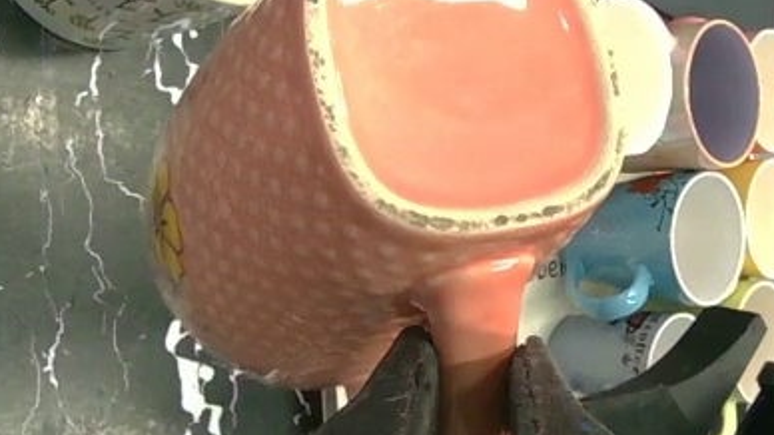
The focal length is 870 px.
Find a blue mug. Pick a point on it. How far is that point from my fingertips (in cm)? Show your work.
Where the fingertips would meet: at (473, 343), depth ≈ 14.9 cm
Blue mug: at (659, 242), depth ≈ 49.6 cm
Forward = object depth − fingertip depth = 49.6 − 14.9 = 34.7 cm
Right of the fingertips ≈ 10.1 cm
Down from the fingertips ≈ -1.6 cm
Distance = √(forward² + right² + down²) = √(34.7² + 10.1² + (-1.6)²) = 36.2 cm
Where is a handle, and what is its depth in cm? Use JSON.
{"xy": [623, 302], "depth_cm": 49.1}
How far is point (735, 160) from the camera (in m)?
0.512
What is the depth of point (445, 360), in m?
0.127
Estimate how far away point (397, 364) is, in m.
0.121
